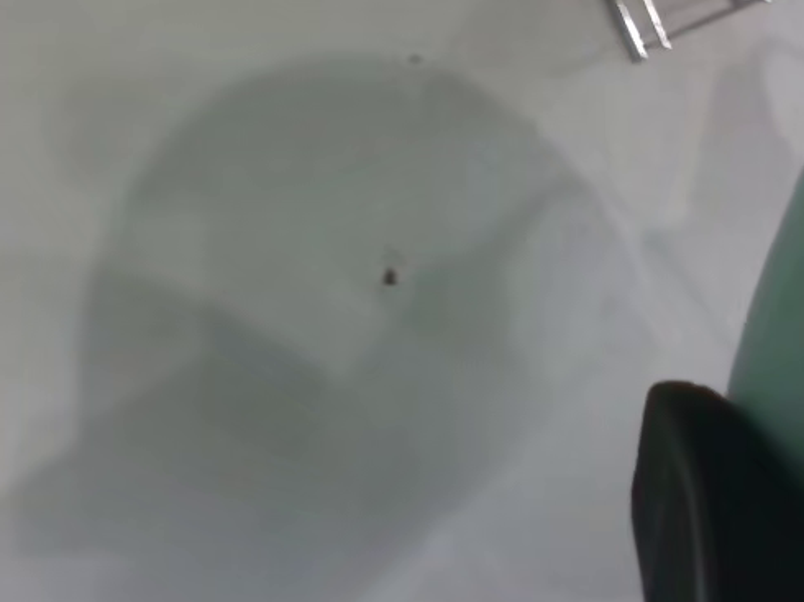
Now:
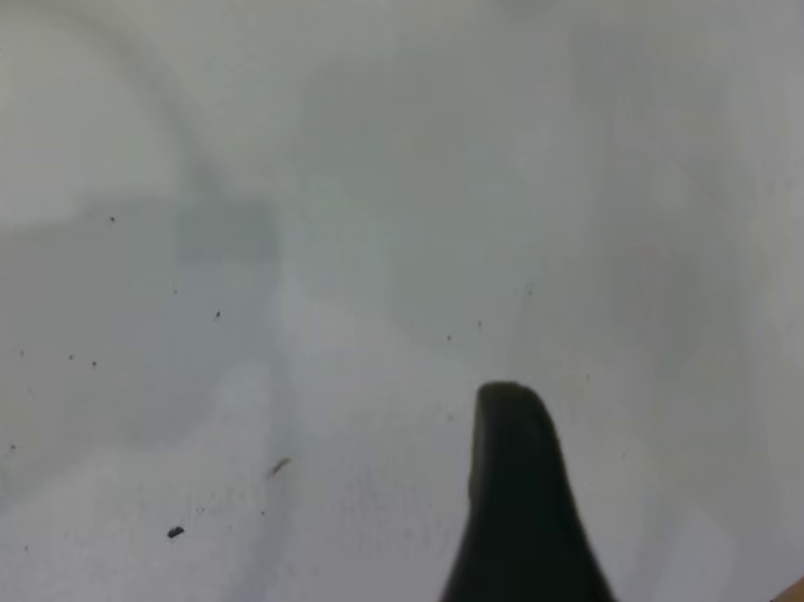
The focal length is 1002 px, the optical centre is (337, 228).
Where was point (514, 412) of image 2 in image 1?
on the gripper
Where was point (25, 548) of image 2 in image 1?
out of view
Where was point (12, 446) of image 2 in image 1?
out of view
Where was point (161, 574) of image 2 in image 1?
out of view
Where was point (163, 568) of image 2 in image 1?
out of view
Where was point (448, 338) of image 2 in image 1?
out of view
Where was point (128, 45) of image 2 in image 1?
out of view
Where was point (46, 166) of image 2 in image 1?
out of view
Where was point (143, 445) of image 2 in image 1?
out of view
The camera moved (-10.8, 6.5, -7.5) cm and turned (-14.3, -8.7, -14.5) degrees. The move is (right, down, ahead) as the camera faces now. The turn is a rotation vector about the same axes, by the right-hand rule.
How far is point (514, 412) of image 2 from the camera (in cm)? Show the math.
Match in image 1: it moves with the camera, so can't triangulate
Estimated depth ≈ 11.7 cm
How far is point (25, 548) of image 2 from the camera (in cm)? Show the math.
Match in image 1: out of view, so can't triangulate
Estimated depth ≈ 21.8 cm
